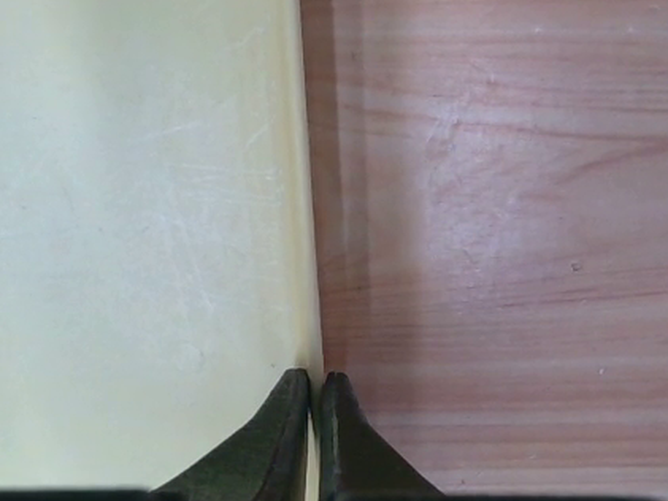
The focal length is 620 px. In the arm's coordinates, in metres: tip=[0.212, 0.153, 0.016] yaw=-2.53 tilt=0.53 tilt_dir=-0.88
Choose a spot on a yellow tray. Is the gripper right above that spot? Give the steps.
Yellow tray: pixel (80, 281)
Where the gripper would land: (320, 378)
Offset right in the image ≈ -0.057 m
Offset up in the image ≈ 0.025 m
Image right, in the arm's axes = (cos(yaw), sin(yaw)) = (cos(-2.53), sin(-2.53)) = (-0.819, -0.574)
Image up, in the arm's axes = (-sin(yaw), cos(yaw)) = (0.574, -0.819)
Move = offset right × image right + offset up × image up = -0.057 × (-0.819, -0.574) + 0.025 × (0.574, -0.819) = (0.061, 0.012) m
Goal = tip + move = (0.212, 0.153) + (0.061, 0.012) = (0.273, 0.165) m
Distance to move = √(0.061² + 0.012²) = 0.062 m
Lined up (within 0.02 m)? 0.062 ≥ 0.02, so no
